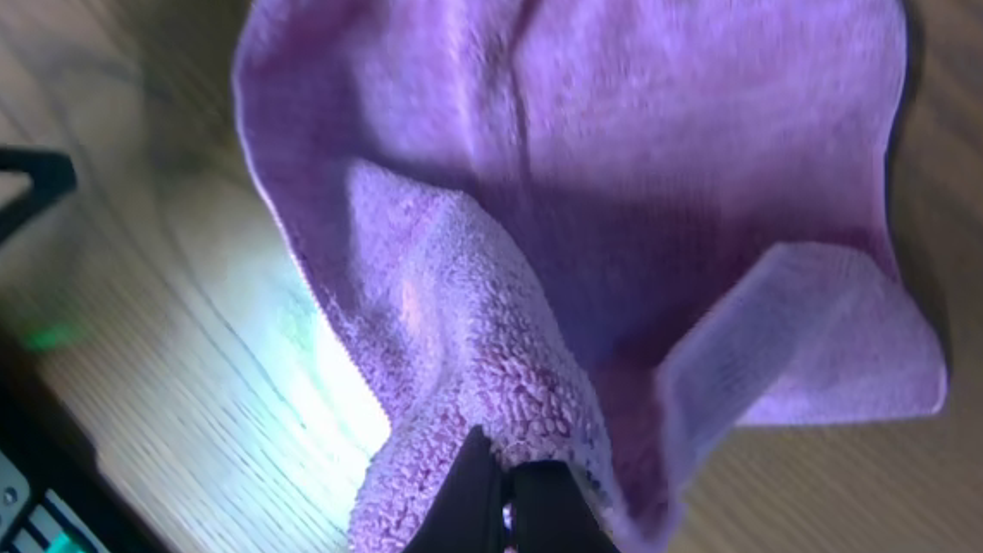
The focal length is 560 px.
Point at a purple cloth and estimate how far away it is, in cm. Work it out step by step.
Position in the image: (565, 157)
Edge pixels: (301, 267), (891, 249)
Size in the image = √((891 - 301)² + (267 - 249)²) = 590 px
Real size ≈ 23.0 cm
Distance from the camera = focal length · real size / size in the image = 560 · 23.0 / 590 = 21.8 cm
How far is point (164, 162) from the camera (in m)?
0.290
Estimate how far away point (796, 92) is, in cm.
21.1
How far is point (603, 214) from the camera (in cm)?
22.4
